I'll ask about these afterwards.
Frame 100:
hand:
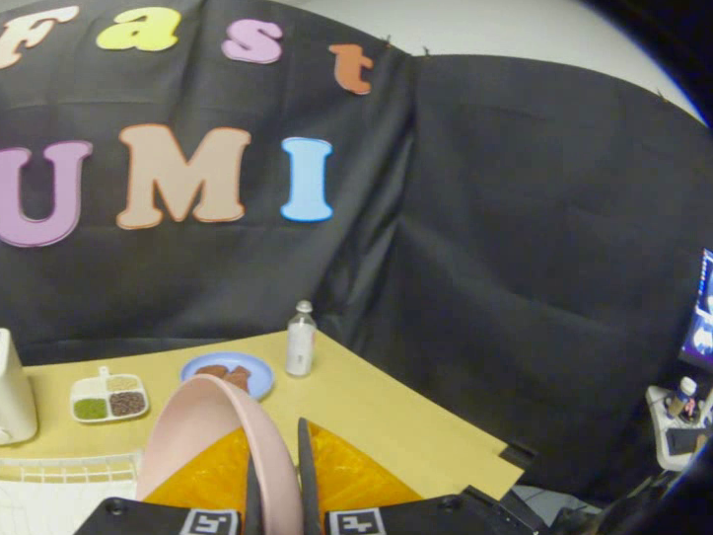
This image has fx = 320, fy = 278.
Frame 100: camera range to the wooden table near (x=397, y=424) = 0.56 m
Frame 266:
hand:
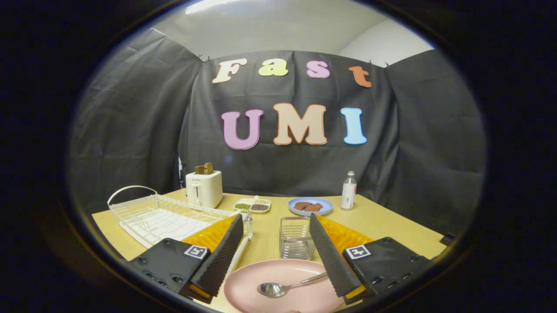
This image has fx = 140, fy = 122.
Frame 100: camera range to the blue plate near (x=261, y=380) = 0.64 m
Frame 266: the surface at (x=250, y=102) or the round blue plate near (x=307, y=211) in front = The round blue plate near (x=307, y=211)
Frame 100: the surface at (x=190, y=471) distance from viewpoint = 0.08 m
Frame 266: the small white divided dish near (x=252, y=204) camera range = 0.62 m
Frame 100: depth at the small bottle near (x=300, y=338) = 0.68 m
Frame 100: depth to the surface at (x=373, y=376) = 0.75 m
